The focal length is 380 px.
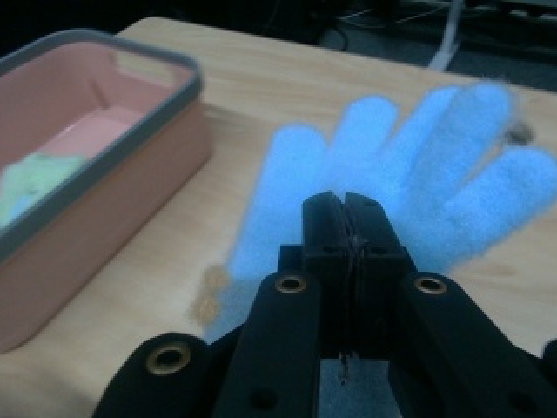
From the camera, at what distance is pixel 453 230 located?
0.100 meters

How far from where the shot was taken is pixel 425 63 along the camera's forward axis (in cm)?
151.4

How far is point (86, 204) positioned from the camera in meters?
0.266

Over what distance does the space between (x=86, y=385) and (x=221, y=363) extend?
238mm

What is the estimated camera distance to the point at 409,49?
1592 mm

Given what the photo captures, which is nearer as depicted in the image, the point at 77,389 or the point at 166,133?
the point at 77,389

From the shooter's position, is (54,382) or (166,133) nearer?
(54,382)

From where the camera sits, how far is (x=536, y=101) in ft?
1.269

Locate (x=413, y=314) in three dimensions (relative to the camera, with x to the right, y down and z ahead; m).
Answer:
(0.024, 0.018, 0.065)

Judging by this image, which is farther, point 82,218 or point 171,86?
point 171,86

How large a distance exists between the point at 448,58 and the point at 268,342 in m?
1.706

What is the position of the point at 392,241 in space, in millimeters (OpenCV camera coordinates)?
(24, 7, 79)

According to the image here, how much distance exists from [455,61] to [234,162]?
1.512m

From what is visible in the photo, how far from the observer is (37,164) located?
12.59 inches

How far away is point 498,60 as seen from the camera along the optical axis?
4.953 feet

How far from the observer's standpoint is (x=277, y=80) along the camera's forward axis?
0.457 metres

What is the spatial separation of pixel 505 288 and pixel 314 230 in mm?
237

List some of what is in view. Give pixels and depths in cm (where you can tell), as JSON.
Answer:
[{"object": "fluffy light-blue fleece glove", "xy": [420, 166]}, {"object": "pink plastic bin", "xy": [63, 216], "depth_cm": 25.4}]
